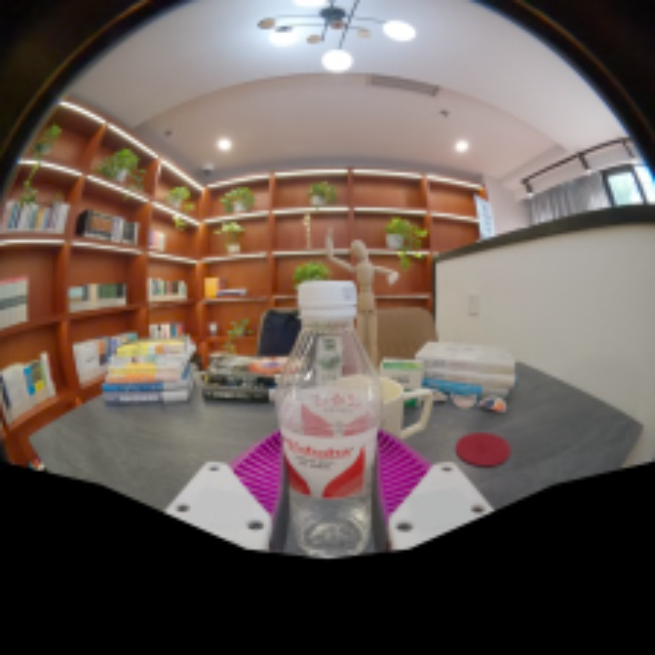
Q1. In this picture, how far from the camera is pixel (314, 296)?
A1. approx. 0.11m

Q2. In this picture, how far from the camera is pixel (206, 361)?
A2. approx. 2.71m

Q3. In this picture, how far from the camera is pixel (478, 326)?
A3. approx. 0.95m

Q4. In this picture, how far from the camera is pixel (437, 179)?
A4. approx. 2.22m

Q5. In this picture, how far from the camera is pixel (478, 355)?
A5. approx. 0.50m

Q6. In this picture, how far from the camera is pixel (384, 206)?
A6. approx. 2.44m

